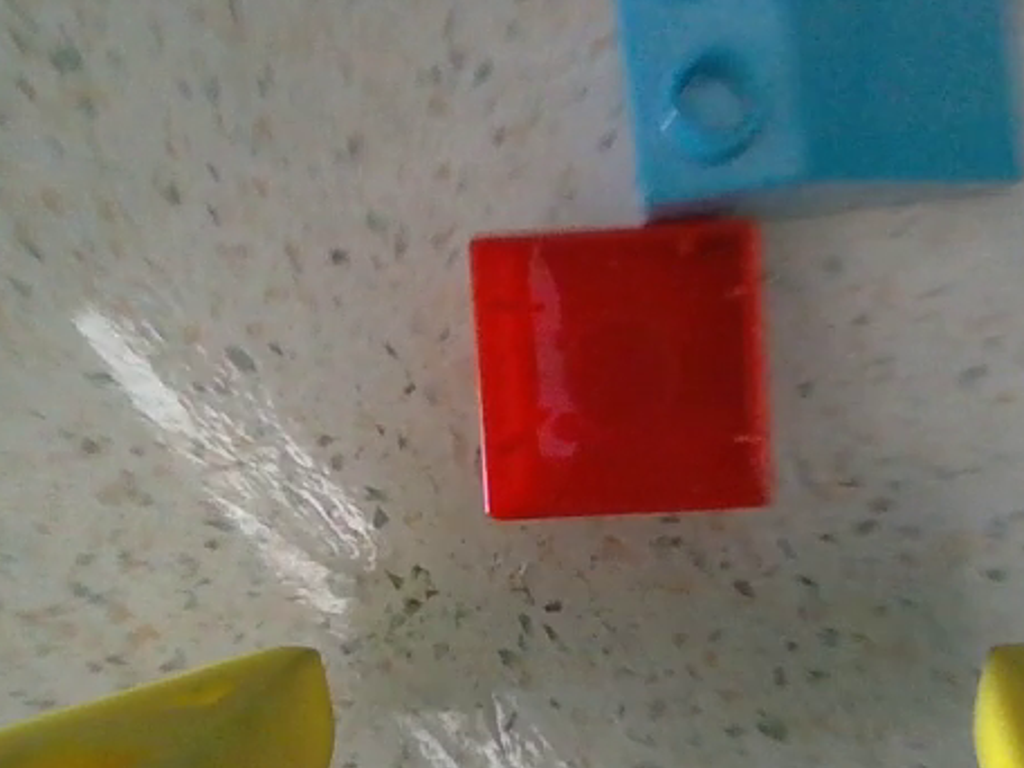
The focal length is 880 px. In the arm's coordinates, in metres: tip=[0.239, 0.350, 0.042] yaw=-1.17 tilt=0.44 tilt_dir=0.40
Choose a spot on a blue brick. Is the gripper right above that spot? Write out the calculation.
Blue brick: at (816, 28)
Where the gripper would land: (651, 607)
Gap right in the picture ≈ 0.016 m
Gap up in the picture ≈ 0.067 m
Picture right, in the arm's axes = (cos(yaw), sin(yaw)) = (cos(-1.17), sin(-1.17)) = (0.390, -0.921)
Picture up, in the arm's axes = (-sin(yaw), cos(yaw)) = (0.921, 0.390)
Move = gap right * picture right + gap up * picture up = 0.016 * (0.390, -0.921) + 0.067 * (0.921, 0.390) = (0.068, 0.011) m
Goal = tip + move = (0.239, 0.350) + (0.068, 0.011) = (0.307, 0.361) m
Length of the move = sqrt(0.068^2 + 0.011^2) = 0.069 m
Lined up (within 0.02 m)? 0.069 >= 0.02, so no
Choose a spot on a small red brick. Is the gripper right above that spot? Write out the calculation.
Small red brick: at (623, 367)
Where the gripper would land: (651, 607)
Gap right in the picture ≈ -0.003 m
Gap up in the picture ≈ 0.035 m
Picture right, in the arm's axes = (cos(yaw), sin(yaw)) = (cos(-1.17), sin(-1.17)) = (0.390, -0.921)
Picture up, in the arm's axes = (-sin(yaw), cos(yaw)) = (0.921, 0.390)
Move = gap right * picture right + gap up * picture up = -0.003 * (0.390, -0.921) + 0.035 * (0.921, 0.390) = (0.031, 0.016) m
Goal = tip + move = (0.239, 0.350) + (0.031, 0.016) = (0.270, 0.366) m
Length of the move = sqrt(0.031^2 + 0.016^2) = 0.035 m
Lined up (within 0.02 m)? 0.035 >= 0.02, so no
